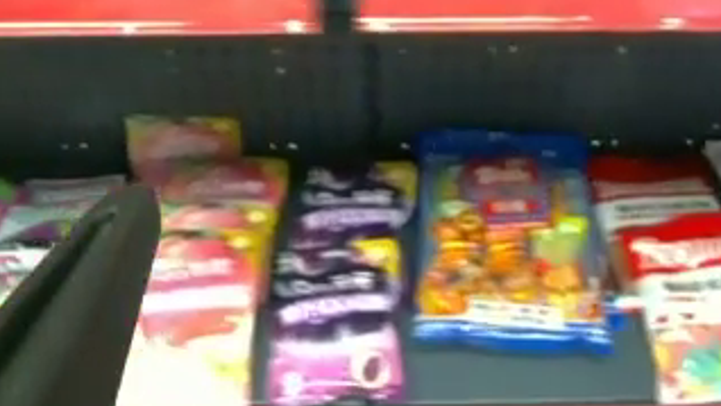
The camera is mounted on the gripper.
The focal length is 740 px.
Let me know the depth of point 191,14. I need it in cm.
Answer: 29 cm
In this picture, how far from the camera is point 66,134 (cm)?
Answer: 77 cm
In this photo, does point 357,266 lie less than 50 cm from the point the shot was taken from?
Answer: no
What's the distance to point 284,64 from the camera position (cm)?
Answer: 70 cm
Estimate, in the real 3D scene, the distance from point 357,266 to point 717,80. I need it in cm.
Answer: 39 cm
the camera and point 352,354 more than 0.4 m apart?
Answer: yes
